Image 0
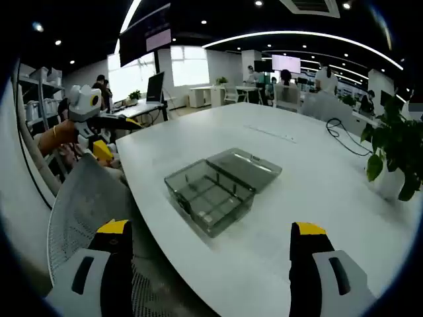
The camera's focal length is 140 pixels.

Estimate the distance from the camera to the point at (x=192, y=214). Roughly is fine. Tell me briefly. The camera is 22 cm from the point at (x=192, y=214).
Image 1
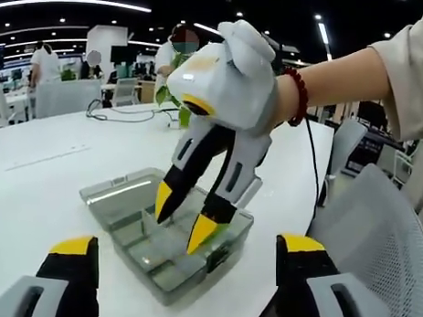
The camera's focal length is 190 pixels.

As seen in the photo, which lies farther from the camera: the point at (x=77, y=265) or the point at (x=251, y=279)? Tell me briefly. The point at (x=251, y=279), it's more distant.
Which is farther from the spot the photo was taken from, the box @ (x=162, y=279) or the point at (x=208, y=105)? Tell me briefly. The box @ (x=162, y=279), it's more distant.
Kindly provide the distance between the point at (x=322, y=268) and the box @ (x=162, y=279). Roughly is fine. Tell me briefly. approx 19 cm
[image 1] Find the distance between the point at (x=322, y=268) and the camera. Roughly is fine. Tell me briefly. The depth is 7 cm.
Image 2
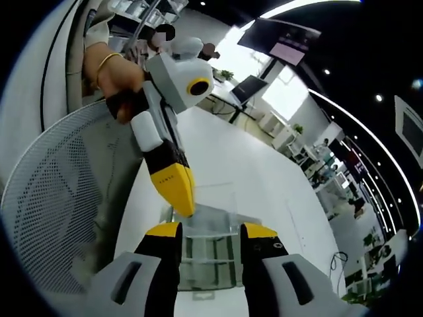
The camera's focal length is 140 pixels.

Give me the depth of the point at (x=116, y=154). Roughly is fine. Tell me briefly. I'd estimate 22 cm.
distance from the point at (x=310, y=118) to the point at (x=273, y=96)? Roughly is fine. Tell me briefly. Estimated: 198 cm.
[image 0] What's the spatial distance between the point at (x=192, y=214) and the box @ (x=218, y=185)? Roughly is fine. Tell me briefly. approx 12 cm
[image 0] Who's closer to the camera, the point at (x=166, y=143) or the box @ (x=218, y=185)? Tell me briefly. the box @ (x=218, y=185)
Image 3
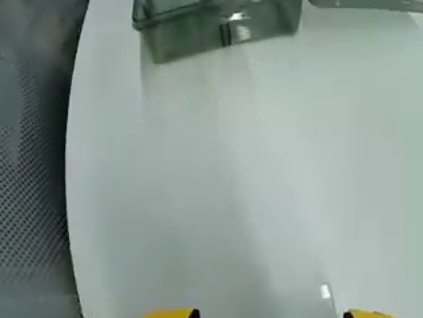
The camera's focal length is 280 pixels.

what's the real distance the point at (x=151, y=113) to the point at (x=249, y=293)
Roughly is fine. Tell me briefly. Straight line: 13 cm.
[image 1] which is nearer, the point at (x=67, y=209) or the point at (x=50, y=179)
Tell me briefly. The point at (x=67, y=209), I think.
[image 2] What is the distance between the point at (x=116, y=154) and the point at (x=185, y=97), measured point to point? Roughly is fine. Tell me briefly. Roughly 18 cm in a straight line.
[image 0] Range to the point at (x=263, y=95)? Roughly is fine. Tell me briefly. 360 cm, roughly.
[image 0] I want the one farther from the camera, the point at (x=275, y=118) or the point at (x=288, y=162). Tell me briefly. Probably the point at (x=275, y=118).
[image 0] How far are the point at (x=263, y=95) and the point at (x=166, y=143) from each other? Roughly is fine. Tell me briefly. About 396 cm, straight-line.
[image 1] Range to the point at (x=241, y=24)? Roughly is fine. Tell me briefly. 10 cm.
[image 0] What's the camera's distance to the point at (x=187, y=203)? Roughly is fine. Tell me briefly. It's about 23 cm away.
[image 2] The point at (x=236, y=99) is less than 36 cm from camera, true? No.
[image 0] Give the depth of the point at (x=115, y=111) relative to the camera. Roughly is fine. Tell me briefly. Roughly 218 cm.
